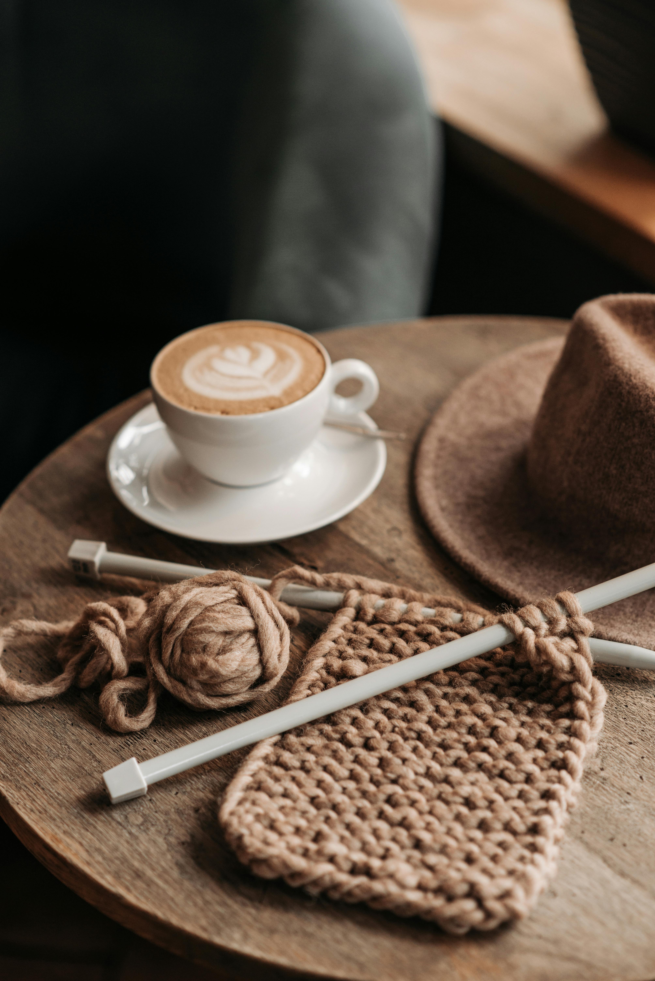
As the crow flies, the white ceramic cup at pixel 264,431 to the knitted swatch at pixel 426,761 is 7.8 inches.
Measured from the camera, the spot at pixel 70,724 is 20.4 inches away.
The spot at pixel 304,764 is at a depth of 19.3 inches.
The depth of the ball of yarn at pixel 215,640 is 19.8 inches.
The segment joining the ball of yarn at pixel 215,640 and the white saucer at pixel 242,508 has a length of 5.3 inches.
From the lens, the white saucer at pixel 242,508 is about 24.5 inches away.
